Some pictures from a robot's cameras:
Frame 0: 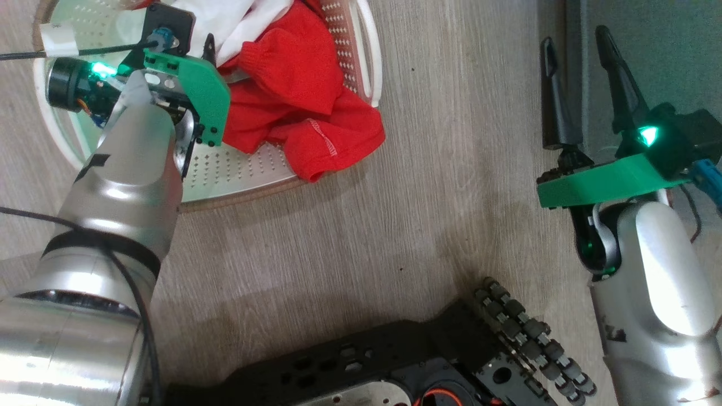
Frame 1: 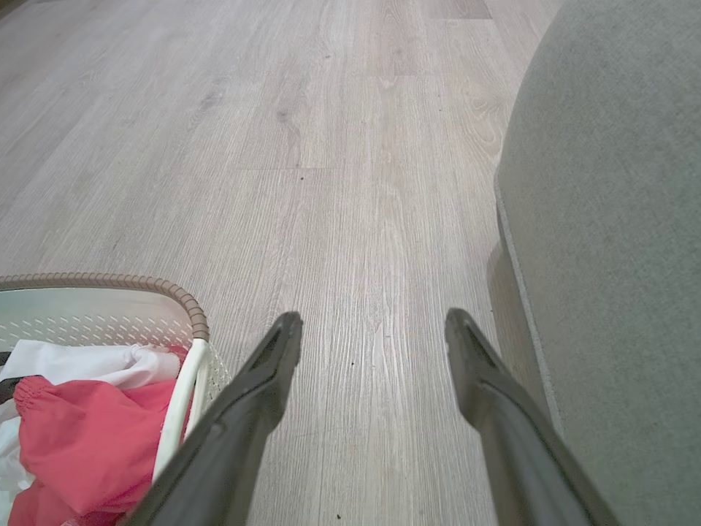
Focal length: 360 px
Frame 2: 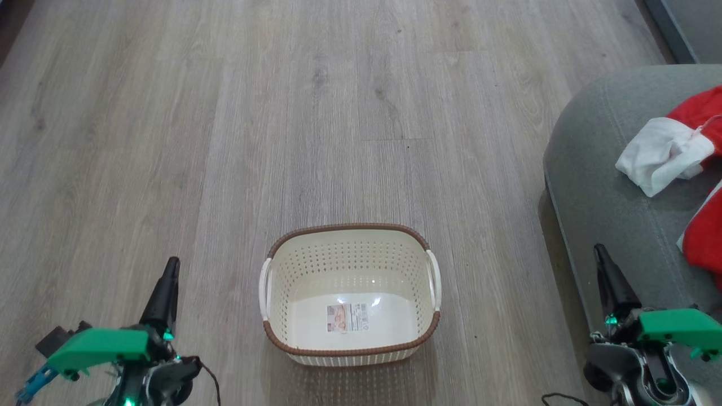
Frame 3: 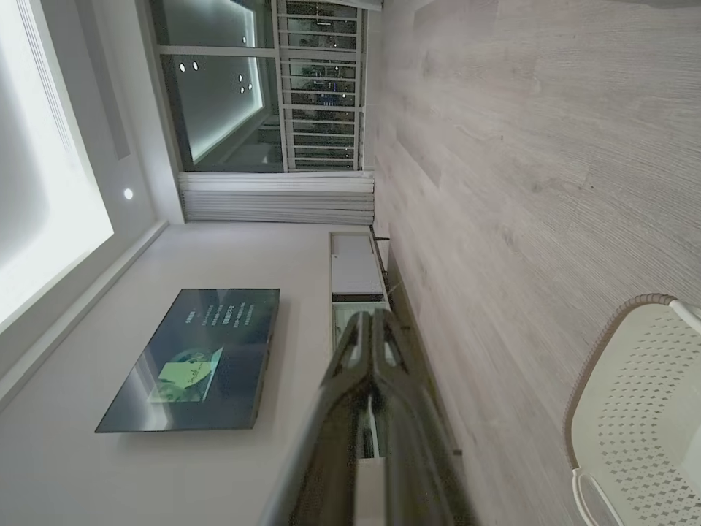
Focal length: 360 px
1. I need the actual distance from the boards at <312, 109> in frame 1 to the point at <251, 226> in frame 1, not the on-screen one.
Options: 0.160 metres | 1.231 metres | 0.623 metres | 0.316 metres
0.316 metres
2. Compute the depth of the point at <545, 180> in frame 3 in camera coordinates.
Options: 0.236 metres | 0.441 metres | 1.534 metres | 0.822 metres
0.822 metres
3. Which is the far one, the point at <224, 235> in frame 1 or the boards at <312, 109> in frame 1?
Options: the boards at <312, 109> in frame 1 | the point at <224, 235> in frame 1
the boards at <312, 109> in frame 1
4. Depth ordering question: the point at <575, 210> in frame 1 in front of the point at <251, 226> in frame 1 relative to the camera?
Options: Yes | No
Yes
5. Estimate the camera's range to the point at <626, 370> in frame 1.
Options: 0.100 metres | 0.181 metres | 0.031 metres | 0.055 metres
0.181 metres
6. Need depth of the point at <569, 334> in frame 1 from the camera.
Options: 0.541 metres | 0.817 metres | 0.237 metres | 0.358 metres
0.237 metres
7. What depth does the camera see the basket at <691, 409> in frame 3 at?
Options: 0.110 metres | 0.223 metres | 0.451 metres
0.451 metres
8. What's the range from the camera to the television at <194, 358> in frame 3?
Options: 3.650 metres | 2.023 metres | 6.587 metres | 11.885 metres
2.023 metres
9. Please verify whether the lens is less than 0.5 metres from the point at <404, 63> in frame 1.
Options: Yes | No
No
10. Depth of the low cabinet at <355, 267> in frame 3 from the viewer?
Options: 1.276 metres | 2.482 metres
2.482 metres
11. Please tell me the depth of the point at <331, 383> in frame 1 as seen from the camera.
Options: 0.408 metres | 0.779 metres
0.408 metres
